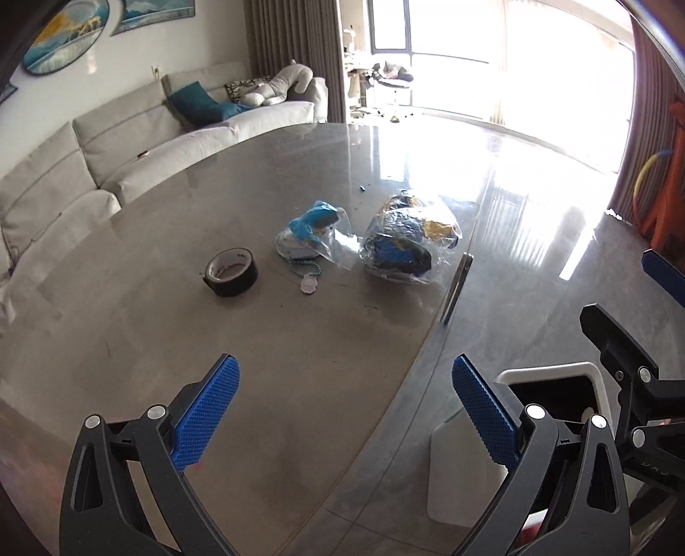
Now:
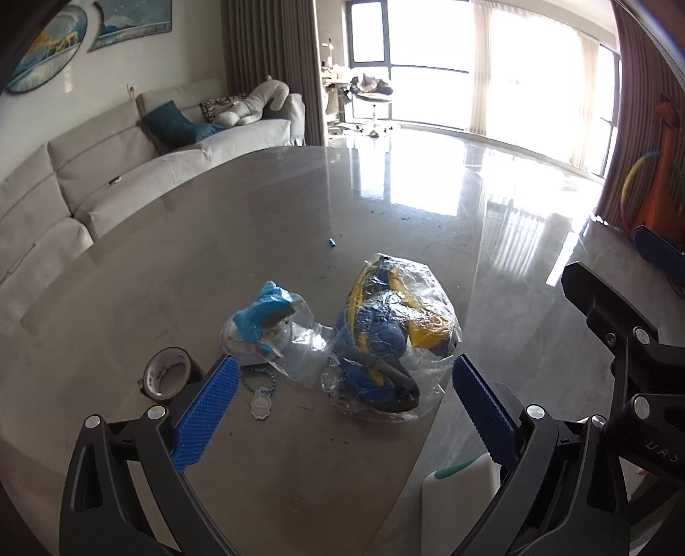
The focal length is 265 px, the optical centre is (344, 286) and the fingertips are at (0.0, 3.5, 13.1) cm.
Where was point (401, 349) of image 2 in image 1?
[418, 233]
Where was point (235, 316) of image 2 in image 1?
[291, 223]
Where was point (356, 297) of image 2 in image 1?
[384, 209]
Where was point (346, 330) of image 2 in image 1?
[377, 226]
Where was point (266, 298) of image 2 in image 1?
[318, 207]
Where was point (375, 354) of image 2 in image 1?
[399, 233]
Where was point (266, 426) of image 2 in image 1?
[312, 298]
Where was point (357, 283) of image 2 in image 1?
[385, 204]
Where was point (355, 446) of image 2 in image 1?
[383, 310]
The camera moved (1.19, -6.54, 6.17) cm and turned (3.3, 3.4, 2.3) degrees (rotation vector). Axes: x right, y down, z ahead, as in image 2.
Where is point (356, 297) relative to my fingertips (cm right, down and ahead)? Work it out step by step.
Match in image 1: (384, 209)
Lens distortion: small
Without the rotation = (384, 209) rotated by (-3.3, -3.4, -2.3) degrees = (365, 225)
Parallax in y = 225 − 297 = -72 px
Pixels from centre = 225 − 286 = -61 px
Depth = (focal length × move down − pixels from centre × move ahead) ÷ parallax = (265 × (-6.54) − (-61) × 6.17) ÷ (-72) = (-1733.1 − (-376.37)) ÷ (-72) = -1356.73 ÷ (-72) = 18.8 cm
Right of the camera = (x − centre x) × depth ÷ focal length = (356 − 344) × 18.8 ÷ 265 = 0.9 cm
Down from the camera = (y − centre y) × depth ÷ focal length = (297 − 286) × 18.8 ÷ 265 = 0.8 cm
From the fingertips = (right, down, depth) − fingertips = (0.9, 0.8, 18.8) − (0.0, 3.5, 13.1) = (0.9, -2.7, 5.7) cm
Between the fingers? no
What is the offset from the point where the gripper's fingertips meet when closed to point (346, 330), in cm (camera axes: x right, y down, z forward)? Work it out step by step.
Match in image 1: (377, 226)
Lens distortion: small
Without the rotation = (377, 226) rotated by (-3.3, -3.4, -2.3) degrees = (359, 241)
Parallax in y = 241 − 330 = -89 px
Pixels from centre = 241 − 286 = -45 px
Depth = (focal length × move down − pixels from centre × move ahead) ÷ parallax = (265 × (-6.54) − (-45) × 6.17) ÷ (-89) = (-1733.1 − (-277.65)) ÷ (-89) = -1455.45 ÷ (-89) = 16.4 cm
Right of the camera = (x − centre x) × depth ÷ focal length = (346 − 344) × 16.4 ÷ 265 = 0.1 cm
Down from the camera = (y − centre y) × depth ÷ focal length = (330 − 286) × 16.4 ÷ 265 = 2.7 cm
From the fingertips = (right, down, depth) − fingertips = (0.1, 2.7, 16.4) − (0.0, 3.5, 13.1) = (0.1, -0.8, 3.3) cm
Between the fingers? no
